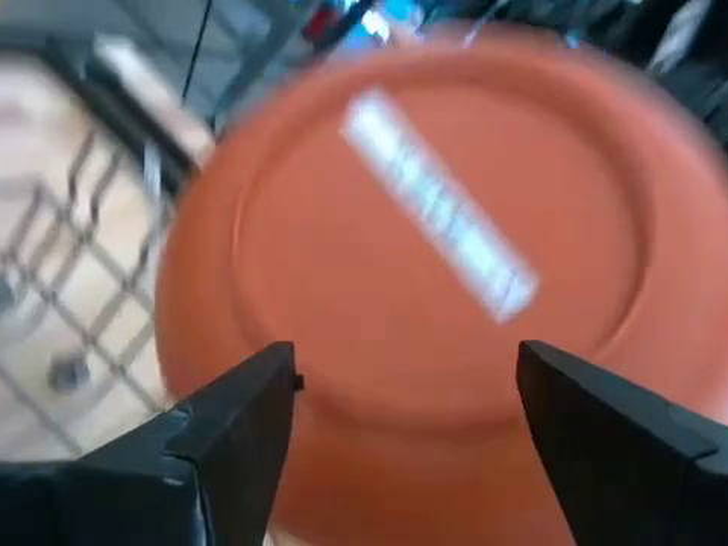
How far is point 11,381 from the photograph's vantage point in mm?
329

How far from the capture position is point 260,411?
0.082 meters

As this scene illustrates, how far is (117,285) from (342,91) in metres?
0.352

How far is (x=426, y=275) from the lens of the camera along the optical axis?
14.4 cm

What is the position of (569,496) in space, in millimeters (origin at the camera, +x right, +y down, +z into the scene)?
(36, 39, 85)

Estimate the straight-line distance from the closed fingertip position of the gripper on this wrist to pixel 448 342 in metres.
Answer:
0.029

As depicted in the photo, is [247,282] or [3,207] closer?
[247,282]

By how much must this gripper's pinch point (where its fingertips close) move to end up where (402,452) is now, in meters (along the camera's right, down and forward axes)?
(0.000, 0.026, 0.017)

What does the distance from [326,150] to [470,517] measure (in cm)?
12.0

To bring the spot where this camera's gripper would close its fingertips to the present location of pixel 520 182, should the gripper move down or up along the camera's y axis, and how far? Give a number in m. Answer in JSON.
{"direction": "up", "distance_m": 0.047}

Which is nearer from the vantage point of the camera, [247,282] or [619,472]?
[619,472]

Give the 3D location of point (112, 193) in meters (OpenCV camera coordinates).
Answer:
(-0.260, -0.082, 0.508)

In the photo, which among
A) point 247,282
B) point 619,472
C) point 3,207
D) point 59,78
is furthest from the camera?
point 59,78

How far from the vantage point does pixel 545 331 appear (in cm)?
12.9

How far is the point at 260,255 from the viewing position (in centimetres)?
15.8

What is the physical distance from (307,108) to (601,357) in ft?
0.405

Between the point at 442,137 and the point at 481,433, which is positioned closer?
the point at 481,433

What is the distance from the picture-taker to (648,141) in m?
0.142

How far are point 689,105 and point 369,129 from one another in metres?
0.144

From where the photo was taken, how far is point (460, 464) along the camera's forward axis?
123 mm

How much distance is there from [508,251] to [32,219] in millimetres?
426

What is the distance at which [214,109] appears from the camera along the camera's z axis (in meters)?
2.318

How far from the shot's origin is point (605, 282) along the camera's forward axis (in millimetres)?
130

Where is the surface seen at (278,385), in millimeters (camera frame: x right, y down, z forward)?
(-16, 21, 91)

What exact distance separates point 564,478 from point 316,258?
0.311 feet

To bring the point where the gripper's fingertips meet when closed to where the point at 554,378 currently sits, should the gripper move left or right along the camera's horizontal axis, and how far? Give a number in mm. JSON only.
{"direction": "right", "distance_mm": 24}

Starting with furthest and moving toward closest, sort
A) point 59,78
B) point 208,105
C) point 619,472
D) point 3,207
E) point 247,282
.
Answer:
point 208,105 > point 59,78 > point 3,207 > point 247,282 > point 619,472
